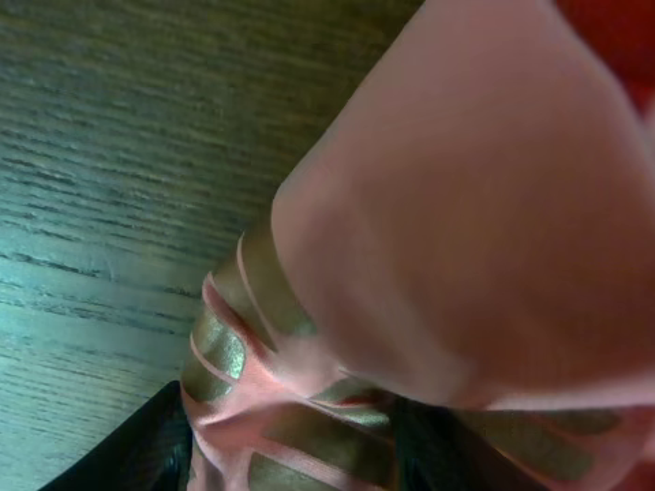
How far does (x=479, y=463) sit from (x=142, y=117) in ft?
0.25

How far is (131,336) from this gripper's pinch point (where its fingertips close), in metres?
0.04

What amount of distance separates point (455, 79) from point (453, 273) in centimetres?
3.4

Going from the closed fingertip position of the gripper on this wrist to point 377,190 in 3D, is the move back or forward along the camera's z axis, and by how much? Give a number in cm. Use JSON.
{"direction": "back", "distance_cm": 1.7}

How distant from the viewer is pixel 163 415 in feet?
0.24

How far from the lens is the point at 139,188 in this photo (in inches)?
3.25

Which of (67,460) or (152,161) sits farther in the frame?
(67,460)

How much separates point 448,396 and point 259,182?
0.174 ft

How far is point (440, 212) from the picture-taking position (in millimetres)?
79

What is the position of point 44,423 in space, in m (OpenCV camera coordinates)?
(-0.073, 0.046, 0.108)

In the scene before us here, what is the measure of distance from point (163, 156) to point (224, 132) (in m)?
0.01

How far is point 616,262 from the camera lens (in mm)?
80

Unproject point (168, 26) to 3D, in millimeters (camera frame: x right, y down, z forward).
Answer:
(-26, -36, 71)

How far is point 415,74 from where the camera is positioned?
0.07m

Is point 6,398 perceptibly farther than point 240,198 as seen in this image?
Yes

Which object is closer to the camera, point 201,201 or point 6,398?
point 201,201

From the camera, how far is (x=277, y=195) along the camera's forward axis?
0.267ft

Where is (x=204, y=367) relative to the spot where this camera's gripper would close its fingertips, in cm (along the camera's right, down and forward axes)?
(-1.6, -1.0, -1.1)

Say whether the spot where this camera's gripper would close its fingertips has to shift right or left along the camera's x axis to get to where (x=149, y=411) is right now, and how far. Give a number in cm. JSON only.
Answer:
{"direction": "left", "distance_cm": 2.4}

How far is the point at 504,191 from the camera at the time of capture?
0.08m

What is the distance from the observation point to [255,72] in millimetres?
74

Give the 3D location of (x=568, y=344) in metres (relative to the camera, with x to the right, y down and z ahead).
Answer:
(0.044, 0.018, 0.084)

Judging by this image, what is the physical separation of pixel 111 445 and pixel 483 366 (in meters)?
0.07

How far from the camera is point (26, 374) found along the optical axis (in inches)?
4.00
